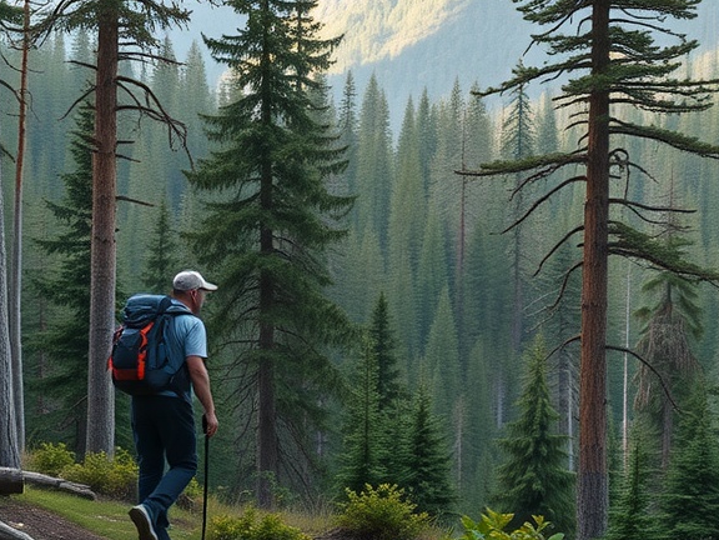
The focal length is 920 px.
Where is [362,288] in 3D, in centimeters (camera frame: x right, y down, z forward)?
(19, 137, 7011)

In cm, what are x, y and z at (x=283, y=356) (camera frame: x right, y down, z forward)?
(-164, 187, 1986)

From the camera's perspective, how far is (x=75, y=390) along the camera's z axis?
75.5 feet

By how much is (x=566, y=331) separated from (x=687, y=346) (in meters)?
24.2

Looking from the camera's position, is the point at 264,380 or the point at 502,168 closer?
the point at 502,168

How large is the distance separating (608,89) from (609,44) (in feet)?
2.89

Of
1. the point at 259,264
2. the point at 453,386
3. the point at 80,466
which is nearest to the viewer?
the point at 80,466

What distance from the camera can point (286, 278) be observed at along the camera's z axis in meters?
19.5

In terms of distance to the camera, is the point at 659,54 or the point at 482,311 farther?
the point at 482,311

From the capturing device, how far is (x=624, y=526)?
35.0ft

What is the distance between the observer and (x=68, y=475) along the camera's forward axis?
10.8m

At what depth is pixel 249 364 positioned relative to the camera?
19.9 metres

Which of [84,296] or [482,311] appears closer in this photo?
[84,296]

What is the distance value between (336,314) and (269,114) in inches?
181

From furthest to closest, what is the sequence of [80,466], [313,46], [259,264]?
[313,46] → [259,264] → [80,466]

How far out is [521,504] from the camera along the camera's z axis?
79.9 feet

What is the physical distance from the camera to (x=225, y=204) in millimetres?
20815

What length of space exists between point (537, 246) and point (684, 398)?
43357mm

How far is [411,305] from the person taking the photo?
73182 millimetres

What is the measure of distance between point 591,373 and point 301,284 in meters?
7.35

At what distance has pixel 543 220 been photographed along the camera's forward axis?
264 feet

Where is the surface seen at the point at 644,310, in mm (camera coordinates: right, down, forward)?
(10296, 1458, 34031)

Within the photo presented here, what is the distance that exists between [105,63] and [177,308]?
7943 mm
